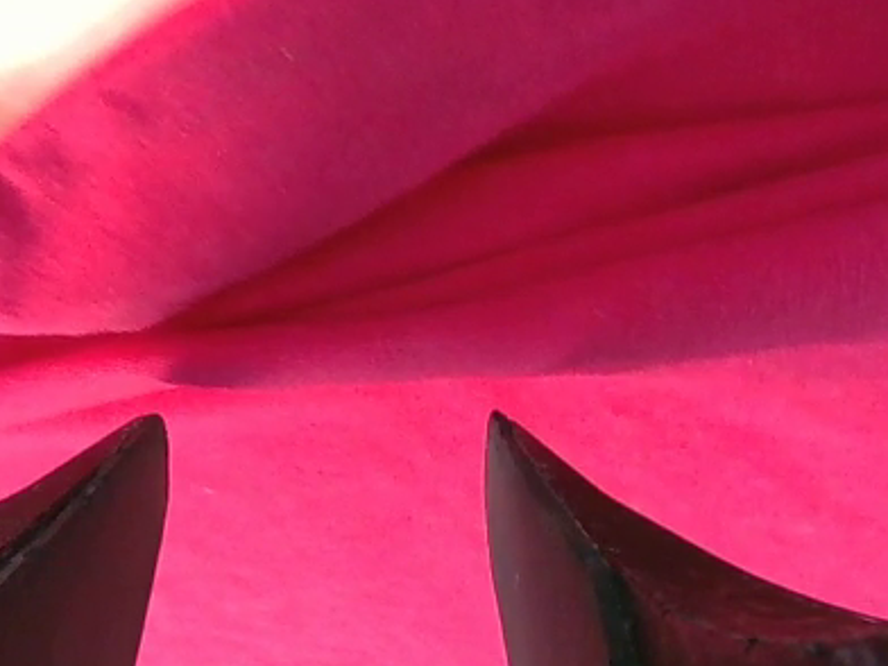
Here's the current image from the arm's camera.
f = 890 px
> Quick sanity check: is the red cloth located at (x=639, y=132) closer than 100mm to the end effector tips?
Yep
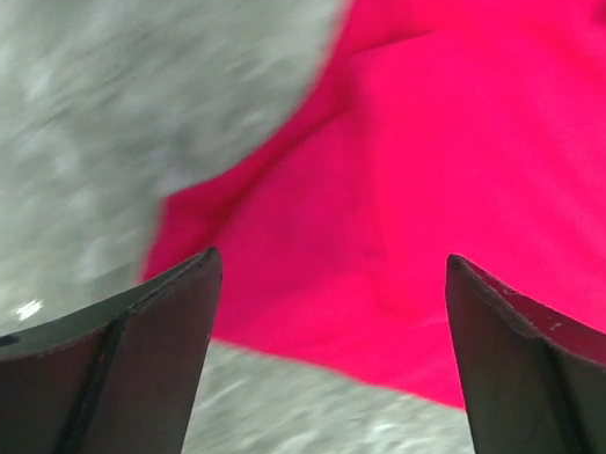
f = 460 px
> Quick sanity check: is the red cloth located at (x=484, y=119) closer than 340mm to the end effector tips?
Yep
